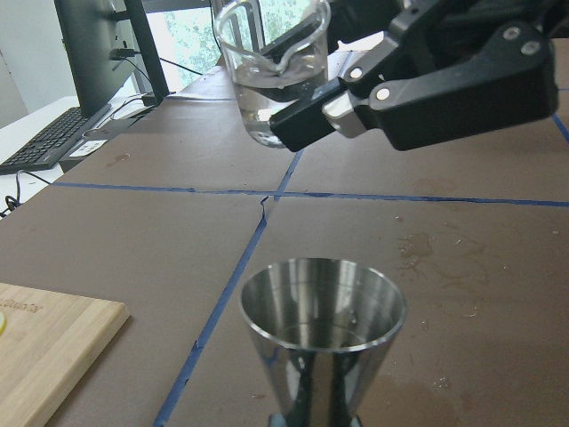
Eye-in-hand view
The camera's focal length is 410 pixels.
depth to the point at x=252, y=281	5.1 inches
spatial distance the point at x=129, y=358 to the point at x=364, y=211	12.2 inches
depth at the point at x=364, y=211	20.3 inches
depth excess of the point at x=155, y=48 over the point at x=129, y=358	26.6 inches
